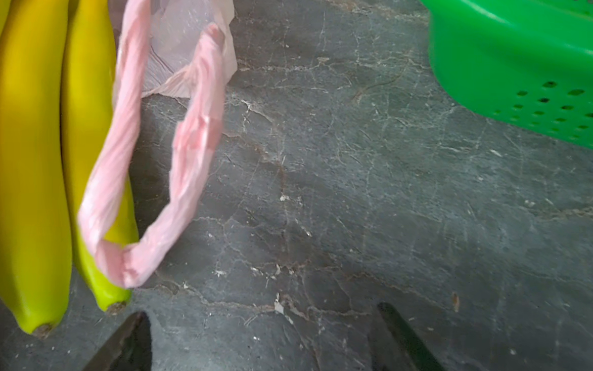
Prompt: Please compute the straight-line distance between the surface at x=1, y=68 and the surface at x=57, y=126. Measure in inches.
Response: 1.3 inches

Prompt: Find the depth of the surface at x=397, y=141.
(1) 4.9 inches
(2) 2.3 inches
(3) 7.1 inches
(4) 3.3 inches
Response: (3)

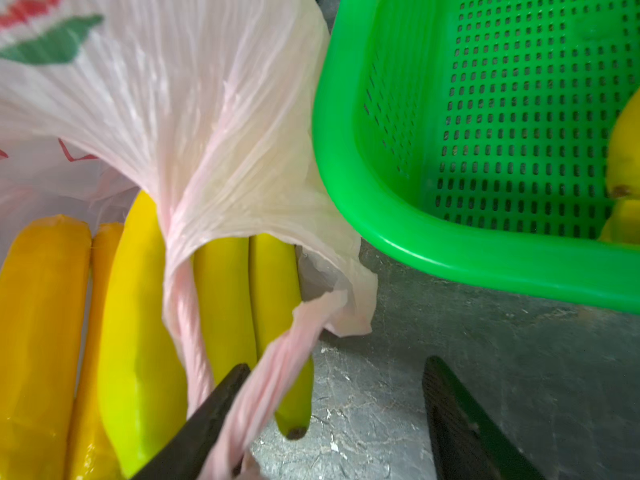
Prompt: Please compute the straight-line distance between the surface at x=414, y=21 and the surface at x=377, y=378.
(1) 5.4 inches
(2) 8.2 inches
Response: (2)

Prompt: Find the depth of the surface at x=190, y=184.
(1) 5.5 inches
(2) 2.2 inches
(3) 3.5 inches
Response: (3)

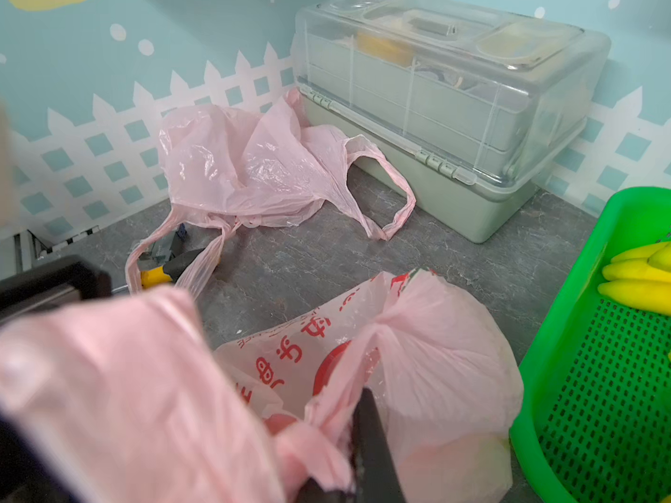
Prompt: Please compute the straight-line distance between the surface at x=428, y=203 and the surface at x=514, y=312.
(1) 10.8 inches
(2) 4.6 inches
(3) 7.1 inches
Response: (3)

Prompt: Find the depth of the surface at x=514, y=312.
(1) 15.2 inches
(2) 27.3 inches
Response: (1)

